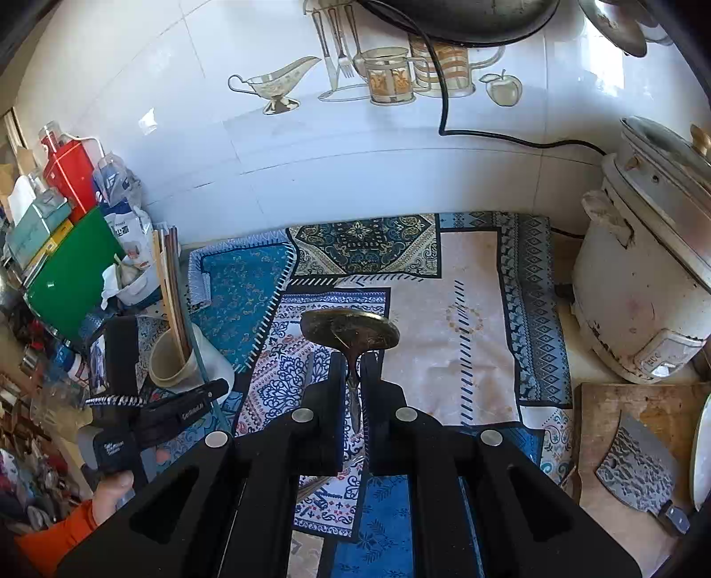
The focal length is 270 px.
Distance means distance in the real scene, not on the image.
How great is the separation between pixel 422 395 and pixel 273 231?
34.7cm

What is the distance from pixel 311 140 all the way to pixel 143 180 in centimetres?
38.0

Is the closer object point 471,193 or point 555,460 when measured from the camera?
point 555,460

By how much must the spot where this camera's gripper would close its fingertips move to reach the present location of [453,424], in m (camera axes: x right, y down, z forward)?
(0.113, 0.104, 0.127)

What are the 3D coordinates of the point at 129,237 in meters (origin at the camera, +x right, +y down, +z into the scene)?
(-0.400, -0.104, 0.378)

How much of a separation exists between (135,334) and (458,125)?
1.307 ft

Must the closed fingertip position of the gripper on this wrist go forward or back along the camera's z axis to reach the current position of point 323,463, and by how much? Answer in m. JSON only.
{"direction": "back", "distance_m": 0.062}

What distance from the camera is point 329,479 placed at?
0.245 meters

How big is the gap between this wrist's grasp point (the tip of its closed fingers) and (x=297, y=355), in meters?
0.242

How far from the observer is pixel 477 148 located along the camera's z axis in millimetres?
290

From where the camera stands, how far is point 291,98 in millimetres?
284

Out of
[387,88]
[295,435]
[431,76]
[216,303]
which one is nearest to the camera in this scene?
[295,435]

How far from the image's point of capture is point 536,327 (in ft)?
0.990

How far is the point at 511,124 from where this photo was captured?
0.811 feet

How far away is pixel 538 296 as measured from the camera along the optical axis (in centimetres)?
32.4

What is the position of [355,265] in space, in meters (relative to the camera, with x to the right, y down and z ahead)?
(0.013, -0.046, 0.444)

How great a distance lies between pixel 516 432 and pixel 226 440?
0.278m

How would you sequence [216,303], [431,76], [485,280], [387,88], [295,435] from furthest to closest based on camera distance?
[216,303] > [485,280] > [387,88] > [431,76] > [295,435]

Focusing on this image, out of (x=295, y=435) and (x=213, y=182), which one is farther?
(x=213, y=182)

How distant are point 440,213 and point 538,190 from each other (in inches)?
6.25

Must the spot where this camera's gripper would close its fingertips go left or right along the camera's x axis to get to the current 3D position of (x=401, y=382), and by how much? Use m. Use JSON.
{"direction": "right", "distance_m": 0.060}

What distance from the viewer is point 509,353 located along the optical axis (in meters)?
0.281

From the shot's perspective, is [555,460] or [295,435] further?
[555,460]

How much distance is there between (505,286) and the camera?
0.354 meters

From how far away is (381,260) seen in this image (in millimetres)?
438

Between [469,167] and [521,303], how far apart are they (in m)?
0.200

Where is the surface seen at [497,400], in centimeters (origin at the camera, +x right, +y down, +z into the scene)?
(16.5, 11.7, 25.3)
